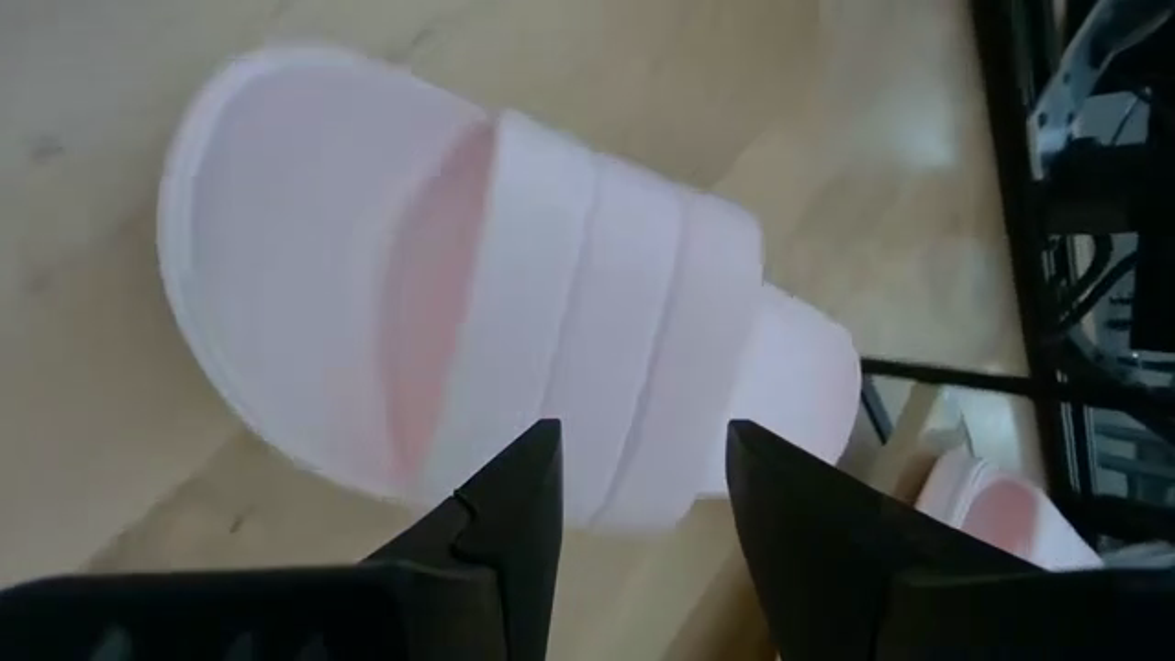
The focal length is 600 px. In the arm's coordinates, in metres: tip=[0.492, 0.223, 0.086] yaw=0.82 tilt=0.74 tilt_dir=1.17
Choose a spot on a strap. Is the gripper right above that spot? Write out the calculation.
Strap: pixel (625, 331)
Where the gripper would land: (546, 409)
Offset right in the image ≈ 0.018 m
Offset up in the image ≈ 0.017 m
Image right, in the arm's axes = (cos(yaw), sin(yaw)) = (cos(0.82), sin(0.82)) = (0.682, 0.731)
Image up, in the arm's axes = (-sin(yaw), cos(yaw)) = (-0.731, 0.682)
Move = offset right * image right + offset up * image up = 0.018 * (0.682, 0.731) + 0.017 * (-0.731, 0.682) = (0.000, 0.025) m
New position = tip + move = (0.492, 0.223) + (0.000, 0.025) = (0.492, 0.248) m
Distance to move = sqrt(0.000^2 + 0.025^2) = 0.025 m
Lined up (within 0.02 m)? 0.025 >= 0.02, so no
